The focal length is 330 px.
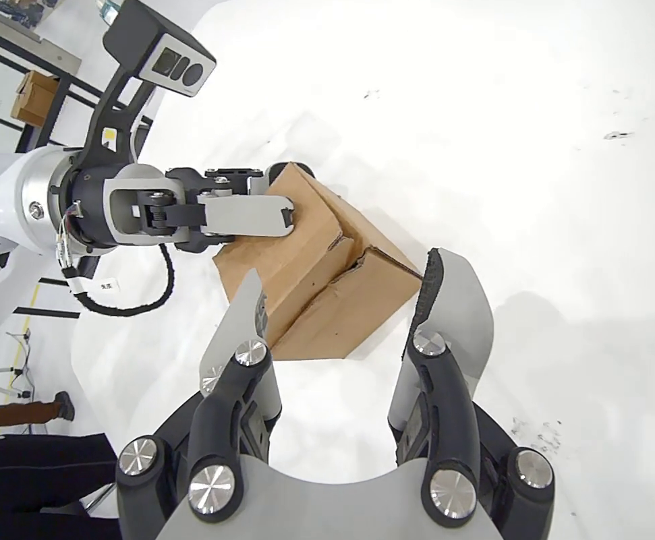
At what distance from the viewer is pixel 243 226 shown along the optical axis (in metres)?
0.171

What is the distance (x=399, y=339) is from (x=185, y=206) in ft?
0.492

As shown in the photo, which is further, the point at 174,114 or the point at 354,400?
the point at 174,114

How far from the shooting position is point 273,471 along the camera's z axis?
0.209 ft

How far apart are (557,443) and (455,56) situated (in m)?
0.258

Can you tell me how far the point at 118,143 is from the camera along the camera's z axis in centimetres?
24.3

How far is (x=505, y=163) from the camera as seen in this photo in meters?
0.195

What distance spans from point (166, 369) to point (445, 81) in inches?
14.91

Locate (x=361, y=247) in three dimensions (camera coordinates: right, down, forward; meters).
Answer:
(0.015, -0.011, 0.163)

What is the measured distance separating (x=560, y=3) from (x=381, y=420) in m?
0.299

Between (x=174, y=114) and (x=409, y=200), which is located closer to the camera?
(x=409, y=200)

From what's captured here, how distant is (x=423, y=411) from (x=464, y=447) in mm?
13

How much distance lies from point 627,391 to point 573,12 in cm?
22.8

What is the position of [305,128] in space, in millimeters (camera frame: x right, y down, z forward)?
(-24, -132, 308)

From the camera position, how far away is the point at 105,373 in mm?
433

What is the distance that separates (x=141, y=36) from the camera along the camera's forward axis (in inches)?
7.15

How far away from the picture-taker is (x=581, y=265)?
161 mm

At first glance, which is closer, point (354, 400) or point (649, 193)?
point (649, 193)

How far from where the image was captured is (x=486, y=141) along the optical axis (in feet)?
0.671

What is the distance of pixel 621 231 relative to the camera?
0.153m

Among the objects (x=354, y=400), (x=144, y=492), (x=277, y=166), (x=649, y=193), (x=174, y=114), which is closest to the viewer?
(x=144, y=492)

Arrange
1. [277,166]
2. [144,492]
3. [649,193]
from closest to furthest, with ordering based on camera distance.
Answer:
[144,492] < [649,193] < [277,166]

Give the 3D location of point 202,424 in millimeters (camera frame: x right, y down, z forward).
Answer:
(-28, 34, 72)
